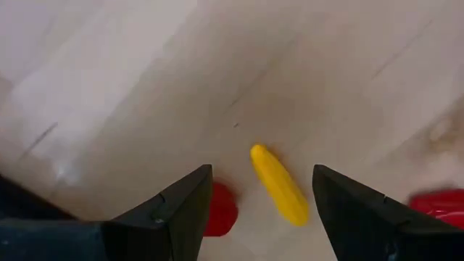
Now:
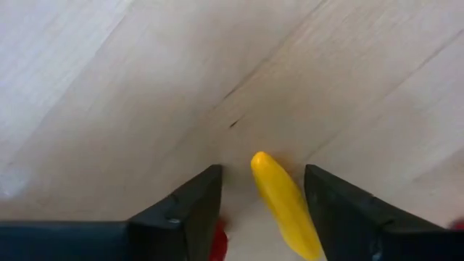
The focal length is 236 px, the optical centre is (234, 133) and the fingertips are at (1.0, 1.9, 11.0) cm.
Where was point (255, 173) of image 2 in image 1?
[254, 161]
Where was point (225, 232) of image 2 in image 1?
[235, 203]
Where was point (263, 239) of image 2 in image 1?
[264, 209]
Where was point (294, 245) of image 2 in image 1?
[286, 215]
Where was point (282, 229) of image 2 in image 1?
[276, 203]
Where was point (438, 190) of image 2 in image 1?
[395, 169]
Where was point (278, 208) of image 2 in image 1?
[272, 188]
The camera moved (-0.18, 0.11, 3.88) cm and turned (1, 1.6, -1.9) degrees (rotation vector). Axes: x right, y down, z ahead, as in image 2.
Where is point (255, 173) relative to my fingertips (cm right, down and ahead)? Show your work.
Match in image 1: (254, 161)
Lens distortion: small
With the camera's turn undone = (254, 161) rotated by (-1, -1.6, 1.9) degrees = (246, 166)
Disparity in x = 246 − 255 = -9 px, too small to triangulate
Depth by eye ≈ 10.0 cm
Right of the camera = (x − centre x) × depth / focal length = (255 − 234) × 10.0 / 236 = 0.9 cm
Down from the camera = (y − centre y) × depth / focal length = (173 − 133) × 10.0 / 236 = 1.7 cm
Offset = (right, down, depth) − fingertips = (0.9, 1.7, 10.0) − (1.0, 1.9, 11.0) = (-0.1, -0.2, -1.0) cm
If I closed now, would that point be between the fingertips? yes
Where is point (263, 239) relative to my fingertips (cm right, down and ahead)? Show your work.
Match in image 1: (264, 209)
Lens distortion: small
With the camera's turn undone = (264, 209) rotated by (-1, -1.6, 1.9) degrees = (255, 214)
Disparity in y = 214 − 239 = -25 px
Pixels from centre = 214 − 133 = 81 px
Depth = (focal length × move down − pixels from centre × move ahead) / disparity = (236 × 0.11 − 81 × 3.88) / (-25) = (25.96 − 314.28) / (-25) = -288.32 / (-25) = 11.5 cm
Right of the camera = (x − centre x) × depth / focal length = (263 − 234) × 11.5 / 236 = 1.4 cm
Down from the camera = (y − centre y) × depth / focal length = (239 − 133) × 11.5 / 236 = 5.2 cm
Offset = (right, down, depth) − fingertips = (1.4, 5.2, 11.5) − (1.0, 1.9, 11.0) = (0.4, 3.3, 0.5) cm
If I closed now, would that point be between the fingertips? no
